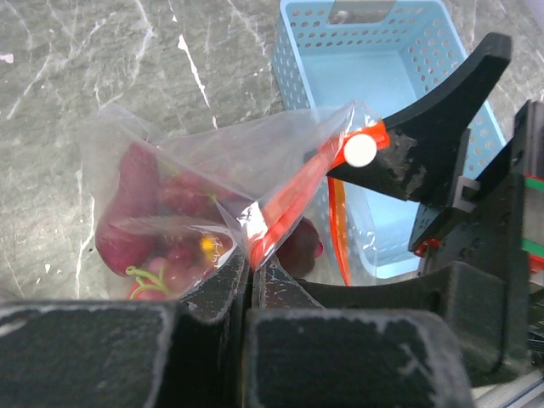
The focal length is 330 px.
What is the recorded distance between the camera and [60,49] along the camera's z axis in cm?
35.2

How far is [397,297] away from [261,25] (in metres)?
0.42

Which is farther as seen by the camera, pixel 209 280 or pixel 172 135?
pixel 172 135

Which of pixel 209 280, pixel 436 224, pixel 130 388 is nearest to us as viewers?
pixel 130 388

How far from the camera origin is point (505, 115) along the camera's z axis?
48.5 cm

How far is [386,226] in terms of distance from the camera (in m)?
0.38

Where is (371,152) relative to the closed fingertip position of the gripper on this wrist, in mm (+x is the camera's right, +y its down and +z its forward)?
(50, -46, 20)

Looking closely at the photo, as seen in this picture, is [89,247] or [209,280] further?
[89,247]

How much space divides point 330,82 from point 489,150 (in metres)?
0.20

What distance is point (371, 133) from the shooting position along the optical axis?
0.17 meters

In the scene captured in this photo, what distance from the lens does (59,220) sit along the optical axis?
30.7 cm

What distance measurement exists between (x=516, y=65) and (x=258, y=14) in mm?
417

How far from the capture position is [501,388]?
36.3 cm

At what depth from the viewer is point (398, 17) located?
0.40 m

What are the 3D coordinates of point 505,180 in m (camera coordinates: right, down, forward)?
(0.078, -0.009, 0.110)

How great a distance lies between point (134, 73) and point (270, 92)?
154 mm

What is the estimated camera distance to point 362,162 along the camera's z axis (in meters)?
0.17

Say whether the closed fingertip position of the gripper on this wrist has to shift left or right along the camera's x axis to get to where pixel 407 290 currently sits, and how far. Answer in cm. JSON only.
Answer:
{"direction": "right", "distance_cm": 3.8}

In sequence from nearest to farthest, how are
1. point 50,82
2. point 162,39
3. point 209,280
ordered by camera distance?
point 209,280
point 50,82
point 162,39

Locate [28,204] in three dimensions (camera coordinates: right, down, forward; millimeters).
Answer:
(-224, -2, 304)

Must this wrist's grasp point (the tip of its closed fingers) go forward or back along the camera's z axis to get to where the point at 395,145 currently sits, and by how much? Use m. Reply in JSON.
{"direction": "forward", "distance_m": 0.029}

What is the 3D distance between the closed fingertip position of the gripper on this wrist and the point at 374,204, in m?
0.27

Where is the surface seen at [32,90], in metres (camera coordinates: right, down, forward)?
(-0.242, -0.118, 0.333)

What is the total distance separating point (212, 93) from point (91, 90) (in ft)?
0.41

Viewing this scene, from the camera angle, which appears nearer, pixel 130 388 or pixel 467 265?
pixel 130 388

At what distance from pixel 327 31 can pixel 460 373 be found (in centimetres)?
42.2

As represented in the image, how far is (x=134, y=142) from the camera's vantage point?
0.34 metres
